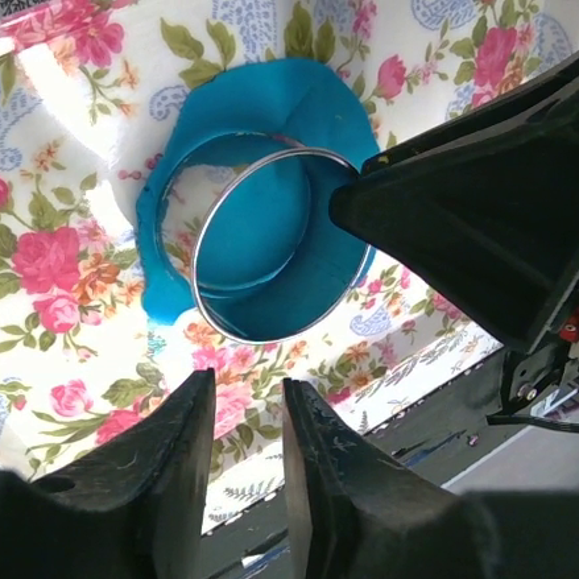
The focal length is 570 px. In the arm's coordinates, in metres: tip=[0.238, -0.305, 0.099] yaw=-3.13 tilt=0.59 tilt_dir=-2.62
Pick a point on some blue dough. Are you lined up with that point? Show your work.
Blue dough: at (288, 98)
Going straight down, the gripper lands at: (137, 262)
Offset right in the picture ≈ 0.061 m
Offset up in the picture ≈ 0.051 m
Picture right, in the arm's axes = (cos(yaw), sin(yaw)) = (cos(-3.13), sin(-3.13)) = (-1.000, -0.012)
Picture up, in the arm's axes = (-sin(yaw), cos(yaw)) = (0.012, -1.000)
Move = offset right × picture right + offset up × picture up = 0.061 × (-1.000, -0.012) + 0.051 × (0.012, -1.000) = (-0.060, -0.052) m
New position = tip + move = (0.238, -0.305) + (-0.060, -0.052) = (0.178, -0.357) m
Length of the move = √((-0.060)² + (-0.052)²) = 0.079 m
Lined up (within 0.02 m)? 0.079 ≥ 0.02, so no
